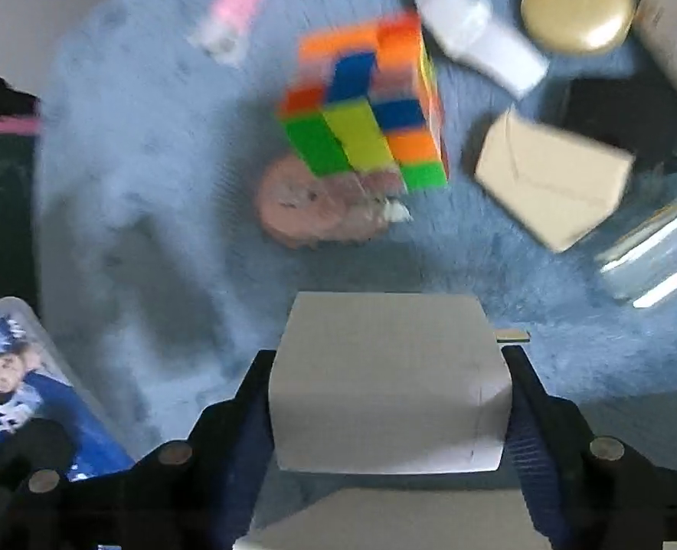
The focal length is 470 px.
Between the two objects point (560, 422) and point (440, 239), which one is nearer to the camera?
point (560, 422)

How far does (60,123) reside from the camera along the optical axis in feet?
1.151

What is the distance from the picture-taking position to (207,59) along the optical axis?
0.889 ft

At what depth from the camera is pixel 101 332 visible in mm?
309

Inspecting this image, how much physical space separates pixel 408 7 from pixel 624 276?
167 mm

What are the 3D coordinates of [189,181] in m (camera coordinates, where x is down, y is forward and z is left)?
(-0.054, 0.271, 0.090)

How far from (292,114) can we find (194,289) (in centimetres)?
14.4

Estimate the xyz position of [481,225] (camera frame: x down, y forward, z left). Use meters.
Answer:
(-0.021, 0.195, -0.061)

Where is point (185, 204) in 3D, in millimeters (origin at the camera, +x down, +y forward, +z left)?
(-41, 272, 92)

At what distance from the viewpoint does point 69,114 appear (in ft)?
1.131

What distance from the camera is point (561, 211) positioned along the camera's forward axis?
6.62 inches

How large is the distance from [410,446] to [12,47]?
955 mm

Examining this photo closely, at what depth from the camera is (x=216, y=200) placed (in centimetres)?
26.1

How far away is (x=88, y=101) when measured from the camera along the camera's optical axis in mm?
332

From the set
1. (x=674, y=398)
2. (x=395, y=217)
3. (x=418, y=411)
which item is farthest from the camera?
(x=395, y=217)

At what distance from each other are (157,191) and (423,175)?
18.0 cm

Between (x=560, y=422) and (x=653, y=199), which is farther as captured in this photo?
(x=653, y=199)

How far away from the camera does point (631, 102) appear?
0.159 m

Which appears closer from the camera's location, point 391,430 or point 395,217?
point 391,430

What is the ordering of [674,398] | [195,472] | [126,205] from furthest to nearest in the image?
[126,205] > [674,398] > [195,472]

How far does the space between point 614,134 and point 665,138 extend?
0.022m

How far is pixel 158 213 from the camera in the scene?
283 mm

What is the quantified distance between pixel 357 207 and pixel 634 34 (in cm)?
15.2
